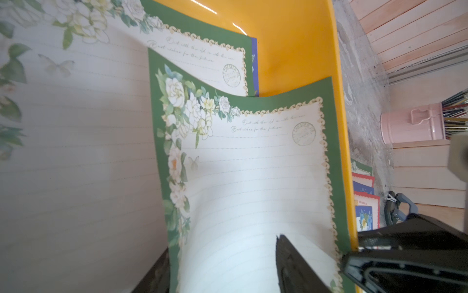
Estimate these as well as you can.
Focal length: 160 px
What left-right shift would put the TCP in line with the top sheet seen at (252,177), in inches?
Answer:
0.8 in to the right
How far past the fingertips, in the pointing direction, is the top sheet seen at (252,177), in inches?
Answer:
~2.1 in
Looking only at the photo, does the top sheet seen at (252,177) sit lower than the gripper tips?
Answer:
no
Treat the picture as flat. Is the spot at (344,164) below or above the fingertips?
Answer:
above
